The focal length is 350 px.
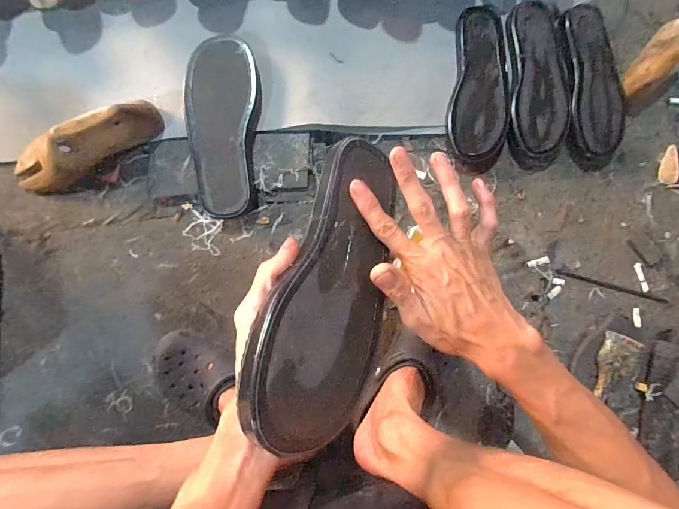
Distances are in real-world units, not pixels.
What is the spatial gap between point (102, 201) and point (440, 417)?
0.626 m

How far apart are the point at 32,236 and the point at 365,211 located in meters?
0.531

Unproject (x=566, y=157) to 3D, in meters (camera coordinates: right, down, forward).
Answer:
(0.394, -0.169, 0.579)

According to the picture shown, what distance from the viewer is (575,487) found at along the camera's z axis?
0.232m

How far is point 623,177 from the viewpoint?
1.924 ft

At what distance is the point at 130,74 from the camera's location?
1.731ft

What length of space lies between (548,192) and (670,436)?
1.493 ft

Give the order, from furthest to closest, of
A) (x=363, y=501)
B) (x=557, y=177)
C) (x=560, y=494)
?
1. (x=557, y=177)
2. (x=363, y=501)
3. (x=560, y=494)

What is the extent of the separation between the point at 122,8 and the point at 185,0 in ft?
0.305

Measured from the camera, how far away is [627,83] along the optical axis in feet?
1.847

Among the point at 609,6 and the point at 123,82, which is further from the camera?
the point at 609,6

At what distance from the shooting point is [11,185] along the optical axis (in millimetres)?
563

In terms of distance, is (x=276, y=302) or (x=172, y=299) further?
(x=172, y=299)

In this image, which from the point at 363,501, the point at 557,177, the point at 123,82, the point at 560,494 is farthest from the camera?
the point at 557,177

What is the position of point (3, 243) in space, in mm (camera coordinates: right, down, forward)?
(-491, -18, 548)

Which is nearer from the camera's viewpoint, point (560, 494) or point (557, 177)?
point (560, 494)

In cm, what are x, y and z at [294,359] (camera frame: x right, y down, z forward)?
(-3.0, 7.2, 24.9)

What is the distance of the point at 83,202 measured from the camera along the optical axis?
21.85 inches

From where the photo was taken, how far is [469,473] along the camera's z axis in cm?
29.6

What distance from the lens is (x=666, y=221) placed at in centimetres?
59.5

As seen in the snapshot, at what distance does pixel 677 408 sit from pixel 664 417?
0.024 m

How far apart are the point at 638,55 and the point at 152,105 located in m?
0.795

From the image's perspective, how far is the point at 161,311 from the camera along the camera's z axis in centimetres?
55.2
